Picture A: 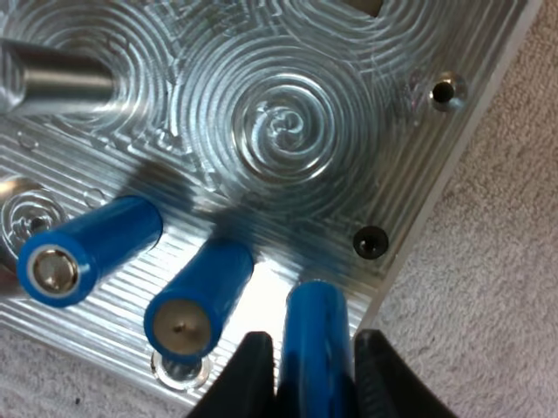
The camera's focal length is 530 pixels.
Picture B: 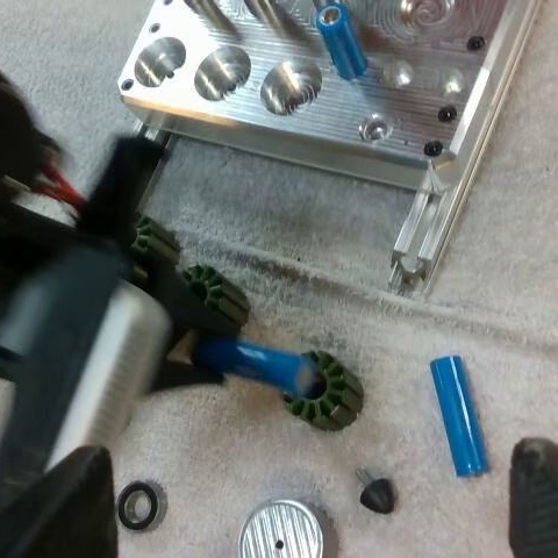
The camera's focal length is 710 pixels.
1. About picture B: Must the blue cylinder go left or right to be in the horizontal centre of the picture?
left
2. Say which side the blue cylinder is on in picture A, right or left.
left
